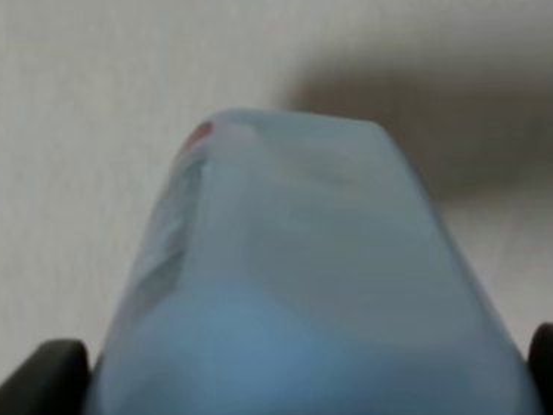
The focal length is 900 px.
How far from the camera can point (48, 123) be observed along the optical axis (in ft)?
0.694

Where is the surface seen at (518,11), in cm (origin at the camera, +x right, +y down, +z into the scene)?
(5.5, -4.5, 20.5)

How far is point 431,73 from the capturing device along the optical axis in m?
0.210

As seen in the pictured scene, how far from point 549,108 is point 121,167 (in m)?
0.102

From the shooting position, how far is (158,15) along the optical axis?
0.204m

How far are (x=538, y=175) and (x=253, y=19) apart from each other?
0.256ft

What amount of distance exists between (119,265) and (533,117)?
107 millimetres

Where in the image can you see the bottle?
(308,325)

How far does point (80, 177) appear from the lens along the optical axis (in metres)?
0.216

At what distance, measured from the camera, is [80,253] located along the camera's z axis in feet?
0.731

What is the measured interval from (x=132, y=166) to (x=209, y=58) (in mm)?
32

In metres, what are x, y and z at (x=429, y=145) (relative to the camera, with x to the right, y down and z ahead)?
(0.037, -0.015, 0.216)

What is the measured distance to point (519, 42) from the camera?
207 mm

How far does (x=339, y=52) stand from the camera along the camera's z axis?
0.679 ft

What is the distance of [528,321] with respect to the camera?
0.229 meters
